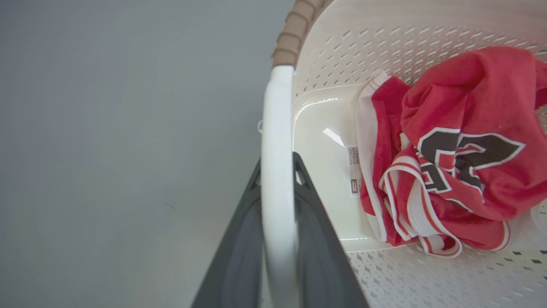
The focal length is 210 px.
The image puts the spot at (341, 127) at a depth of 22.3 centimetres.
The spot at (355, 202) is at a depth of 22.1 centimetres.
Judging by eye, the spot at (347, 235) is 22.0 centimetres from the camera.
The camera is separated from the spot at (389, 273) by 19.0 centimetres.
